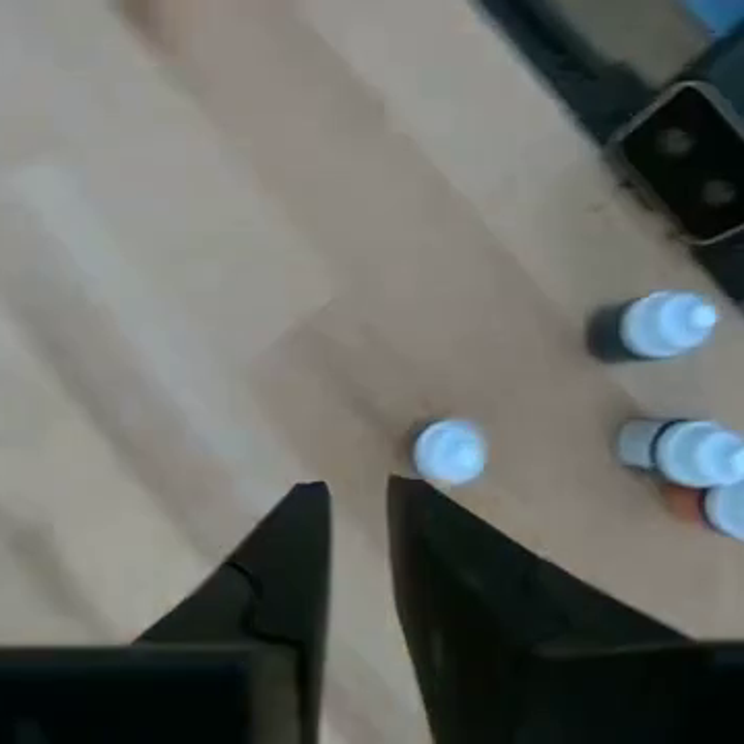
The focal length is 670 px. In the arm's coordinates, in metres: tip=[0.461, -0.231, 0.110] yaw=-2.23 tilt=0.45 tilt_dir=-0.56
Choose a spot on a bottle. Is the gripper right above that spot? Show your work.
Bottle: pixel (701, 455)
Where the gripper would land: (339, 470)
Offset right in the picture ≈ 0.091 m
Offset up in the picture ≈ 0.005 m
Picture right, in the arm's axes = (cos(yaw), sin(yaw)) = (cos(-2.23), sin(-2.23)) = (-0.612, -0.790)
Picture up, in the arm's axes = (-sin(yaw), cos(yaw)) = (0.790, -0.612)
Move = offset right * picture right + offset up * picture up = 0.091 * (-0.612, -0.790) + 0.005 * (0.790, -0.612) = (-0.052, -0.075) m
Goal = tip + move = (0.461, -0.231) + (-0.052, -0.075) = (0.409, -0.306) m
Length of the move = sqrt((-0.052)^2 + (-0.075)^2) = 0.091 m
Lined up (within 0.02 m)? 0.091 >= 0.02, so no
